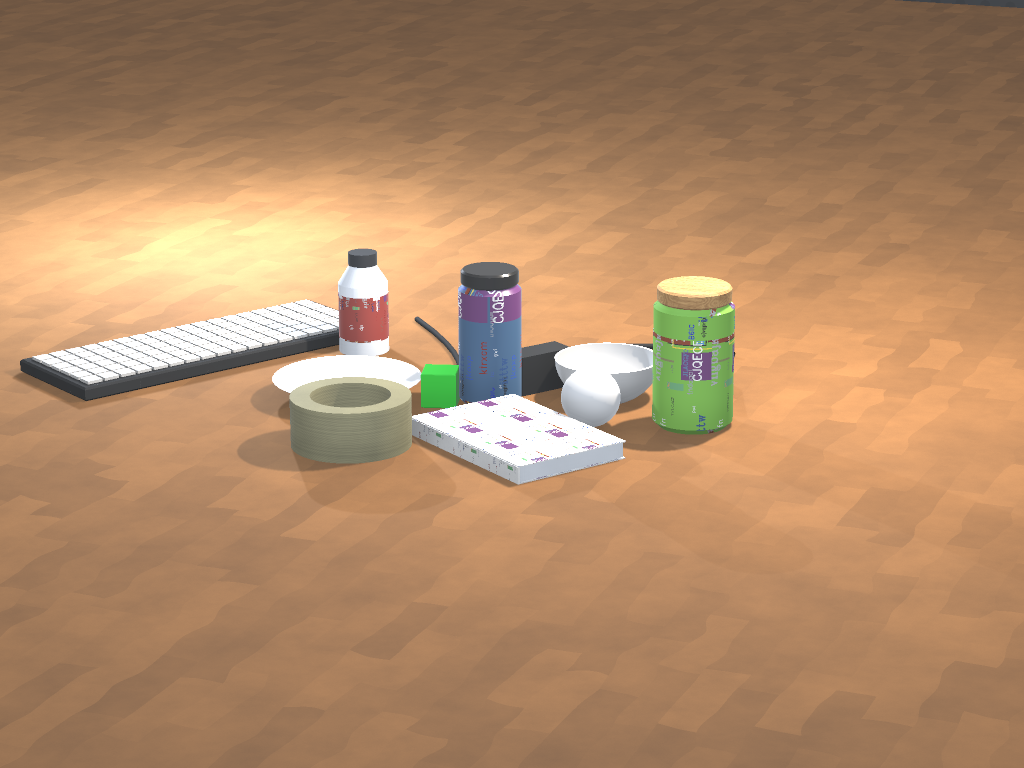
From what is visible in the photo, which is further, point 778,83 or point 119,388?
point 778,83

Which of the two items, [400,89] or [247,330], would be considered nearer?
[247,330]

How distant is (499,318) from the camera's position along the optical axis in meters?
2.527

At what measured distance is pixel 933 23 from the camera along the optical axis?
468.1 cm

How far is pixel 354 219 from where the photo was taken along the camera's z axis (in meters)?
3.301

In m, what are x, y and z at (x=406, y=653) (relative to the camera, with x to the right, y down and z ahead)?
(-0.080, 0.204, 1.988)

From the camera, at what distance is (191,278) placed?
3.031 m

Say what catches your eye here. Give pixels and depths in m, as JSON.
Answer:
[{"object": "cube", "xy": [440, 386], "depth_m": 2.556}, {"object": "jar", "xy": [489, 331], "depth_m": 2.529}]

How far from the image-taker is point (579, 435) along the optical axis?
2.428 m

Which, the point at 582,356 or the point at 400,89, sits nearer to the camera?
the point at 582,356

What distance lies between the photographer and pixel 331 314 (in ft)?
9.259

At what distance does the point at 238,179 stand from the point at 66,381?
3.116 feet

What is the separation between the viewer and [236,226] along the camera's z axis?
3.268 m

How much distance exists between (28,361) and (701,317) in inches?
27.82

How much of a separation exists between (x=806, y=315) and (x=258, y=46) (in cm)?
184.6

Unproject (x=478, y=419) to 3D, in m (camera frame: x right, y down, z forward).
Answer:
(-0.032, 0.033, 2.475)

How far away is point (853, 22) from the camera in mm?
4694

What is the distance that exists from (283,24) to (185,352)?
6.885ft
